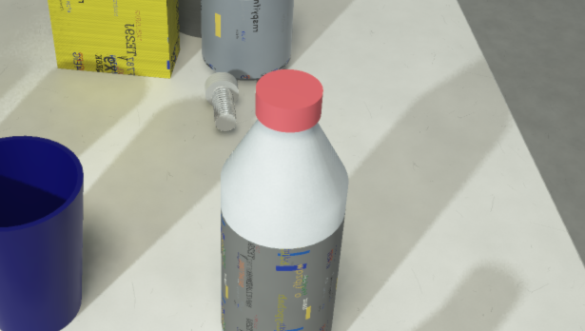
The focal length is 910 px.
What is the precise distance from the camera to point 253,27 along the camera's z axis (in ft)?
2.176

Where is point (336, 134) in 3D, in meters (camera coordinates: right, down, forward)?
(0.032, -0.022, 0.656)

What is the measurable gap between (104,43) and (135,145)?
0.096 meters

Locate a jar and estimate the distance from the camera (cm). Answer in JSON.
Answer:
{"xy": [246, 5], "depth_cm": 65.0}

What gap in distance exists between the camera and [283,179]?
16.07 inches

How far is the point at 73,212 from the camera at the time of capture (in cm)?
45.9

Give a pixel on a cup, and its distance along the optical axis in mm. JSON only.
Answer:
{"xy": [26, 256], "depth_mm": 451}

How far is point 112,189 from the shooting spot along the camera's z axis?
60.1 cm

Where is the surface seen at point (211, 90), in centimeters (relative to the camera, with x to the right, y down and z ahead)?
(-5.9, -5.5, 66.2)

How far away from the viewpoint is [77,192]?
0.457 meters

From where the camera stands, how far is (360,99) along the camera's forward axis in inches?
27.16

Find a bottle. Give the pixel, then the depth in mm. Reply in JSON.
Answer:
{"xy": [282, 233], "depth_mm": 418}

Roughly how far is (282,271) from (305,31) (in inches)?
14.26

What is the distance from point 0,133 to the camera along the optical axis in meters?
0.639

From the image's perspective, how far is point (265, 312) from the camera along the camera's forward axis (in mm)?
455
